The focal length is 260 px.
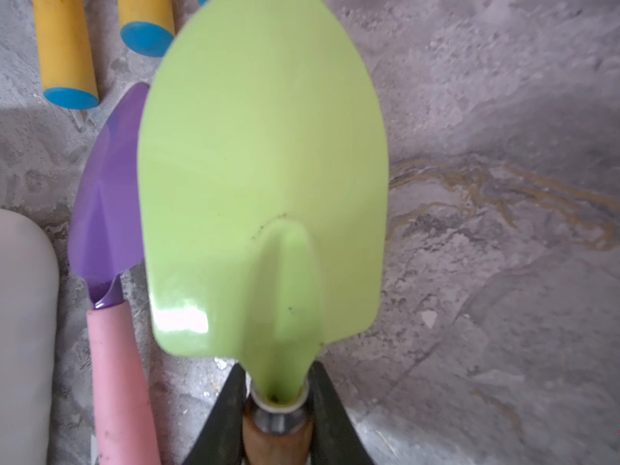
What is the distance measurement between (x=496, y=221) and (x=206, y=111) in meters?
0.102

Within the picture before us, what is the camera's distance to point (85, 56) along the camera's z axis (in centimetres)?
13.2

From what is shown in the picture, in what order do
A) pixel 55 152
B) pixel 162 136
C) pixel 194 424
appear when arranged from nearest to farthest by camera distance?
pixel 162 136, pixel 194 424, pixel 55 152

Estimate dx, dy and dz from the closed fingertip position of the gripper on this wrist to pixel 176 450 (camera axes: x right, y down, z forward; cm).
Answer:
(-6.0, 5.8, 3.5)

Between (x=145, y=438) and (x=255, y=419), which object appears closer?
(x=255, y=419)

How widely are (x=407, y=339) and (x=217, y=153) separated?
9.5cm

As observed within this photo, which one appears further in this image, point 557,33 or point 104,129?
point 104,129

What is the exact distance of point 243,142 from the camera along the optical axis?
0.061 metres

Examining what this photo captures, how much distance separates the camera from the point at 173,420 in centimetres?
13.1

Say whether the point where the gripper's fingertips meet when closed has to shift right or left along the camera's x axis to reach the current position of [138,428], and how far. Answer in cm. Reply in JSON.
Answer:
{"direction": "left", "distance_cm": 6.9}

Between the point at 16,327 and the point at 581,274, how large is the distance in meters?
0.243

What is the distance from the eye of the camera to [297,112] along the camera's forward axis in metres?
0.063

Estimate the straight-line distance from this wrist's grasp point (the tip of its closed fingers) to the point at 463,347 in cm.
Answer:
6.8

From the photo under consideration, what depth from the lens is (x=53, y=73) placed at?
0.123 m

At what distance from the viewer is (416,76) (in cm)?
10.7

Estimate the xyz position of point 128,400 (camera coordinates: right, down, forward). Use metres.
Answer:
(-0.084, 0.073, 0.111)

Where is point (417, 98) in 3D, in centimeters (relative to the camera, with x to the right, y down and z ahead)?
(4.1, -4.9, 10.7)

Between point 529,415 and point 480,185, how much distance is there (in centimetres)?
7.5

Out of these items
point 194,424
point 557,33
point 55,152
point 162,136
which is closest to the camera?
point 162,136

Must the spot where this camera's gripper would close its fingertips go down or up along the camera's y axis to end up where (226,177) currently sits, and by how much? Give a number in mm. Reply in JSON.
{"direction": "up", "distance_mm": 62}

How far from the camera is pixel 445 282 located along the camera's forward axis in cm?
10.5

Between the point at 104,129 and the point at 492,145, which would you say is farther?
the point at 104,129

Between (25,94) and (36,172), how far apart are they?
0.184 feet

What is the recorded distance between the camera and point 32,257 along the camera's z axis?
12.6 centimetres

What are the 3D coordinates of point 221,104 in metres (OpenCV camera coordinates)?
(-0.021, -0.028, 0.059)

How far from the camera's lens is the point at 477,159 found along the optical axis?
0.103 metres

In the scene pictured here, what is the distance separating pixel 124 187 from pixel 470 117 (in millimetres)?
149
